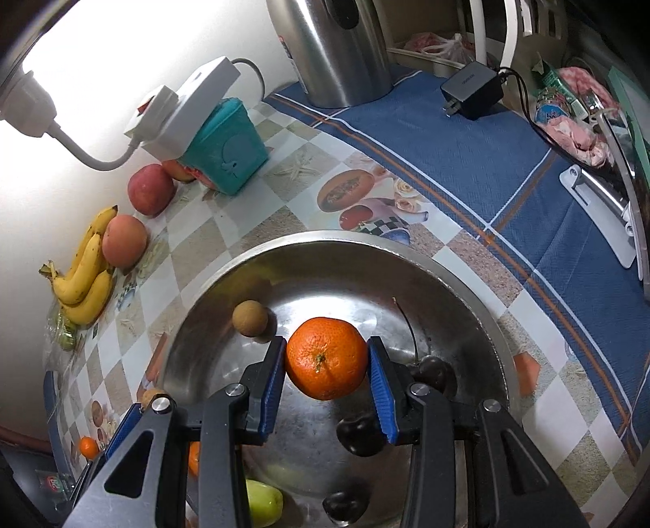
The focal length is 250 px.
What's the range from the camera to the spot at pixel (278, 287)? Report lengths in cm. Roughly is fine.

~17 cm

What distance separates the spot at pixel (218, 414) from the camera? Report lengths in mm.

~61 mm

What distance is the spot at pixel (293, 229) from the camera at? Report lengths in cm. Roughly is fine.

~20 cm

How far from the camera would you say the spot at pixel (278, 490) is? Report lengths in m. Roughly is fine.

~0.12 m

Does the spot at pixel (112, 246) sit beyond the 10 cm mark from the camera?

yes

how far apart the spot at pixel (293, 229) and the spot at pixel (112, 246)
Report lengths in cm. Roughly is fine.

~24 cm

